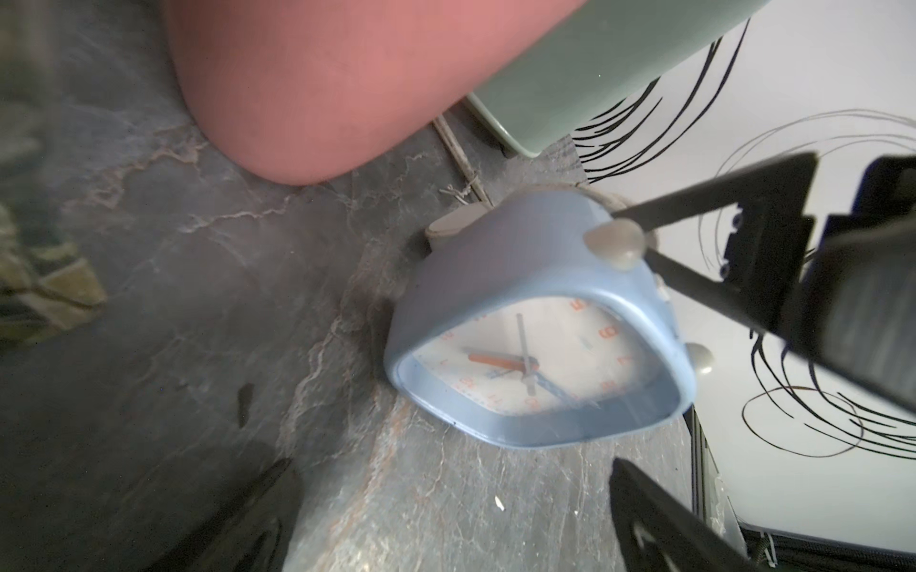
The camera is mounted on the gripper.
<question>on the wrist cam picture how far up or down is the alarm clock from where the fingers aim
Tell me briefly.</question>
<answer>5.2cm up.</answer>
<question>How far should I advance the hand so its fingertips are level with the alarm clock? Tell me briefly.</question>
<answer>Looks like 0.6cm.</answer>
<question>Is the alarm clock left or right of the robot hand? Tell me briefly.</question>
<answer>Right, as far as I can tell.</answer>
